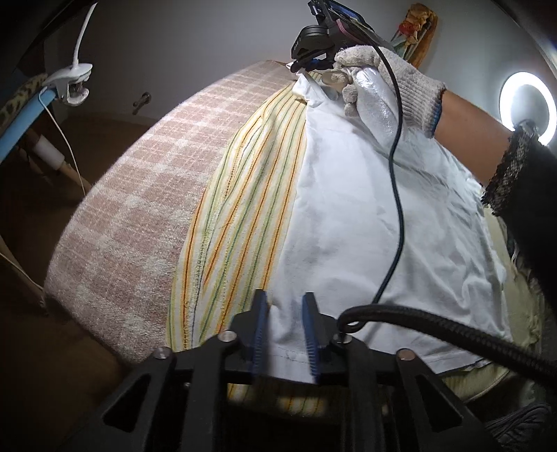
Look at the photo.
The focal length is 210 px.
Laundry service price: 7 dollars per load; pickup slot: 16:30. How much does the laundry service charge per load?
7 dollars
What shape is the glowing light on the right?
A round ring
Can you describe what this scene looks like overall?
Several pieces of fabric are spread in layers over a padded surface, including a checked one, a striped one and a plain white one. A gloved hand and a dark device with a cable are at the far end, and black gripper fingers show at the near edge. A bright ring of light glows on the right.
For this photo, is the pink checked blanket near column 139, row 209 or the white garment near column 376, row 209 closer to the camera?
The pink checked blanket
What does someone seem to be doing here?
Handling or laying out fabric
